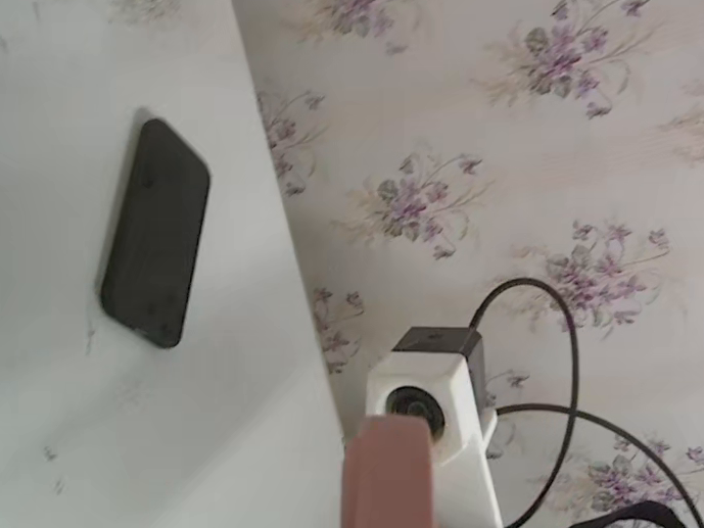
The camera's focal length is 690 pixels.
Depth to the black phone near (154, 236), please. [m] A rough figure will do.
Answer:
Approx. 0.50m.
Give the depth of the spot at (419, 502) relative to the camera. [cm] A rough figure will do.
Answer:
Approx. 8cm.
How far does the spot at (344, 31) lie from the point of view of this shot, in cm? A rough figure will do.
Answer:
Approx. 74cm.
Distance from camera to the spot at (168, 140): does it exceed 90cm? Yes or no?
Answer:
No.
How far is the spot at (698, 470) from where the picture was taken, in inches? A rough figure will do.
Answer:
Approx. 29in.
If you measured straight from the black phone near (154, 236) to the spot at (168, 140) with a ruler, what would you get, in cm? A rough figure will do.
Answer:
Approx. 8cm.
